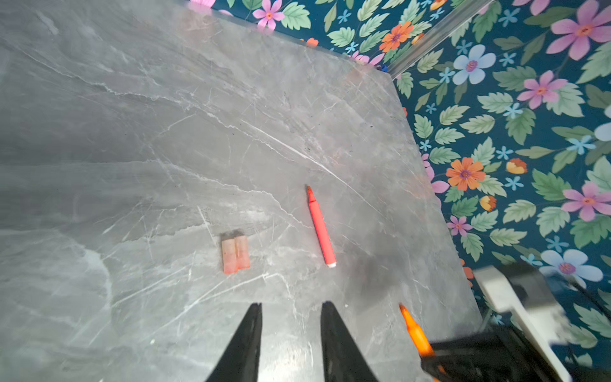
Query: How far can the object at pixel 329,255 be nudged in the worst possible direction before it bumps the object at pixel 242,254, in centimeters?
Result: 11.6
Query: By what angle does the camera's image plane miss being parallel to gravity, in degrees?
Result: 49
